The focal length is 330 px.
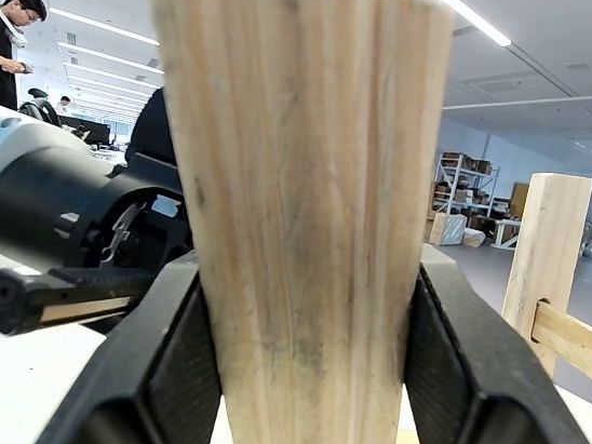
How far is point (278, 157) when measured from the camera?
5.9 cm

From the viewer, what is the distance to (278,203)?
0.06 m

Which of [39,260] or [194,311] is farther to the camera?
[39,260]

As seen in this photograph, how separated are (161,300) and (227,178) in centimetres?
2.7

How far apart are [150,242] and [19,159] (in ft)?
0.20

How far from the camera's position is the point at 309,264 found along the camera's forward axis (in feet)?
0.21

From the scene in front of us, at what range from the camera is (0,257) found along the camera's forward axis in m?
0.14

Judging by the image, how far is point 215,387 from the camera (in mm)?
76

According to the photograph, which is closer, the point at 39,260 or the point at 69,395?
the point at 69,395

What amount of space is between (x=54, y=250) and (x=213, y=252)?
9.3cm

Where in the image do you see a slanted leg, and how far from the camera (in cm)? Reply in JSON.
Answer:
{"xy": [305, 225], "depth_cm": 6.2}

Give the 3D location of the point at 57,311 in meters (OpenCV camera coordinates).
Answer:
(-0.059, 0.022, 0.083)

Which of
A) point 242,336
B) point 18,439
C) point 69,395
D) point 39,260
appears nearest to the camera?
point 69,395

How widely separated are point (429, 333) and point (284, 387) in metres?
0.04

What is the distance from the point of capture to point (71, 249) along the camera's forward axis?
12.1 cm

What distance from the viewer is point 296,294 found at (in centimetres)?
6.6

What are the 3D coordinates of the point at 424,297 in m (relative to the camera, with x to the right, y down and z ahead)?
(0.025, 0.015, 0.064)

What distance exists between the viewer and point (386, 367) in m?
0.07
